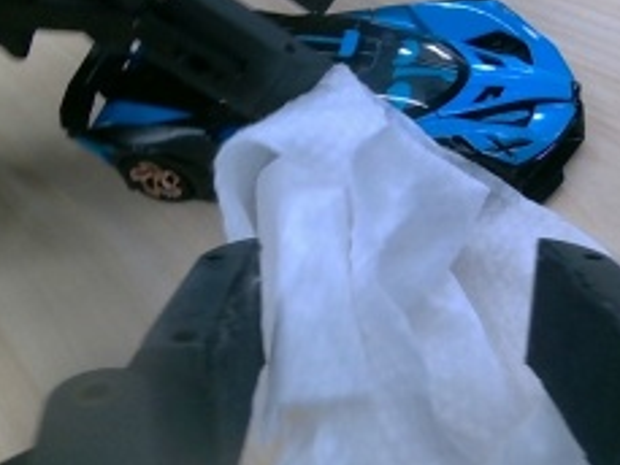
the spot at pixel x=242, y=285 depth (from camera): 3 inches
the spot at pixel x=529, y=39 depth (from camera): 7 inches
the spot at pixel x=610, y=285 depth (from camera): 3 inches
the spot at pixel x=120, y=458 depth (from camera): 2 inches
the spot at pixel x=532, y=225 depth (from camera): 6 inches
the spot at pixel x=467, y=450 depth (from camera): 4 inches
